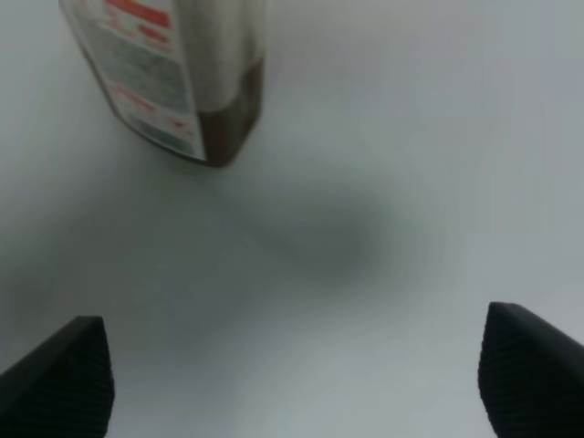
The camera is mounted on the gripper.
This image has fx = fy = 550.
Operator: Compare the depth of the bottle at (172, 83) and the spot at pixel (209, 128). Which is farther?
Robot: spot at pixel (209, 128)
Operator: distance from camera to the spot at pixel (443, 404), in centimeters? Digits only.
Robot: 22.3
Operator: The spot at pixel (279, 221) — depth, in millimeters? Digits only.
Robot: 241
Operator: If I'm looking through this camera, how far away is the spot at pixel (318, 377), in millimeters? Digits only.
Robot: 222
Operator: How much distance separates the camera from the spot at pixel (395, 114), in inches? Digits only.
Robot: 10.2
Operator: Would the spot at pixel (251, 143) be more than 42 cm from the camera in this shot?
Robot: no
